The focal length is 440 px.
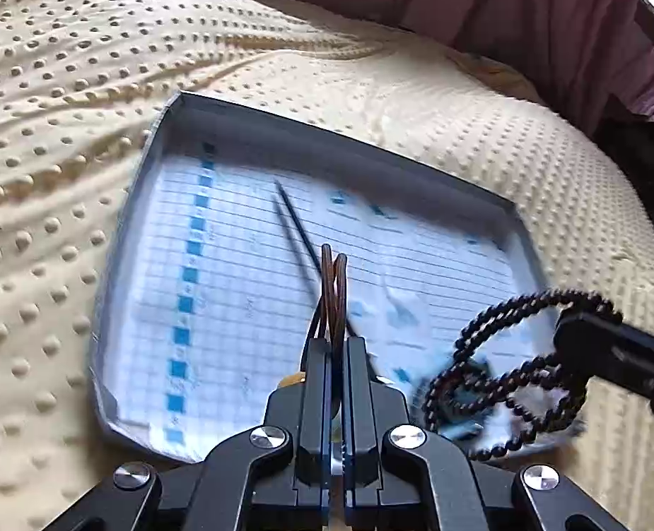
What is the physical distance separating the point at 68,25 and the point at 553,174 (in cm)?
58.7

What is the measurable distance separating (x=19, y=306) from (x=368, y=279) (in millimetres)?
232

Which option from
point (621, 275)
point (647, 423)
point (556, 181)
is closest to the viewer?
point (647, 423)

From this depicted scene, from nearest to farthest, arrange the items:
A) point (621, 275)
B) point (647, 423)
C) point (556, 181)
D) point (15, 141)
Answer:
point (15, 141)
point (647, 423)
point (621, 275)
point (556, 181)

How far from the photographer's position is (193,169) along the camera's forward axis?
29.6 centimetres

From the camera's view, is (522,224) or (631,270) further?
(631,270)

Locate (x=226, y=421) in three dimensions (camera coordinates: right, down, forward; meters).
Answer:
(-0.054, 0.084, 0.219)

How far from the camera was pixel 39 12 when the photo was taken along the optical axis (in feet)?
0.974

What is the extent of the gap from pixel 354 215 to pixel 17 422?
10.90 inches

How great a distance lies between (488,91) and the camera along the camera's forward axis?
725 millimetres

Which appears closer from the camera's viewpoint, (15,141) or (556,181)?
(15,141)

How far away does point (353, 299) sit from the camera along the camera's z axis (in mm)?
299

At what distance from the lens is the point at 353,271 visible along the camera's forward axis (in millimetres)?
313

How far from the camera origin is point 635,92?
1014 millimetres

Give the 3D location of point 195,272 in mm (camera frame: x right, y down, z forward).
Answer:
(-79, 5, 253)

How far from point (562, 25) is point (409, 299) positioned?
3.280 ft

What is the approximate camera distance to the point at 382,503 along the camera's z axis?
0.070 m

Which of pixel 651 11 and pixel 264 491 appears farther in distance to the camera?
pixel 651 11

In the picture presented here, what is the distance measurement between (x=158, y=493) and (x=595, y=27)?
48.09 inches

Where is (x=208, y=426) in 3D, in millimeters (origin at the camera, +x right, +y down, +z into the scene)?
(-62, 85, 212)

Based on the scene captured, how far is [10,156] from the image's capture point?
22.0 centimetres

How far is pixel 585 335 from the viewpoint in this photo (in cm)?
12.6

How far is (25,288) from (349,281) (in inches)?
8.32
